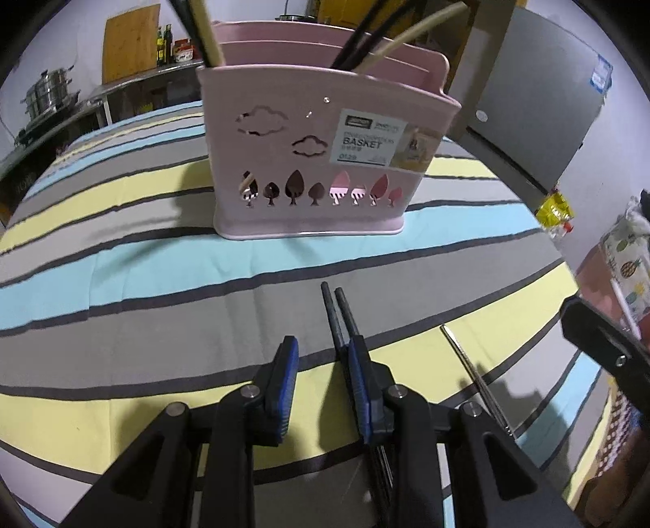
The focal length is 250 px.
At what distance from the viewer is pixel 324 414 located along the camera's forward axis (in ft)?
0.352

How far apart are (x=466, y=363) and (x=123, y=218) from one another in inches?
10.62

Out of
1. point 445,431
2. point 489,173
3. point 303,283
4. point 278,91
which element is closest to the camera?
point 445,431

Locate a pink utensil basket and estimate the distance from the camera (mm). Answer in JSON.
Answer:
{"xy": [313, 154], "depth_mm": 122}

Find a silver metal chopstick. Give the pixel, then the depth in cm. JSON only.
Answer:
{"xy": [473, 374], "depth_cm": 12.8}

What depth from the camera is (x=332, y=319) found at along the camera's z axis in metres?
0.136

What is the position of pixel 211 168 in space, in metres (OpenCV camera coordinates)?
(-0.061, -0.061, 0.120)

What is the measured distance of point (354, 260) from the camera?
0.161 metres

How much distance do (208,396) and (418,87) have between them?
225mm

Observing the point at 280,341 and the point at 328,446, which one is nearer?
the point at 328,446

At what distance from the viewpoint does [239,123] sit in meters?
0.098

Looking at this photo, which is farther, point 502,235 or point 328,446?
point 502,235

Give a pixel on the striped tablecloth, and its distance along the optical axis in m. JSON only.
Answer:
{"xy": [122, 268], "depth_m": 0.127}

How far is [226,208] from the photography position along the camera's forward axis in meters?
0.142

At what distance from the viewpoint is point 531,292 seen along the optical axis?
6.97 inches

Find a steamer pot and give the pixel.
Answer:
(45, 98)

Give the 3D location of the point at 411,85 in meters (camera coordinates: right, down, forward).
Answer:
(0.061, -0.131, 0.124)

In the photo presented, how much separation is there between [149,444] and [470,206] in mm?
302

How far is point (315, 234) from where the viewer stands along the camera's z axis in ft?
0.548

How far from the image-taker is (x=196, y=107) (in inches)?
12.67

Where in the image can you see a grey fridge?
(536, 102)

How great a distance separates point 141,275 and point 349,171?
0.467ft
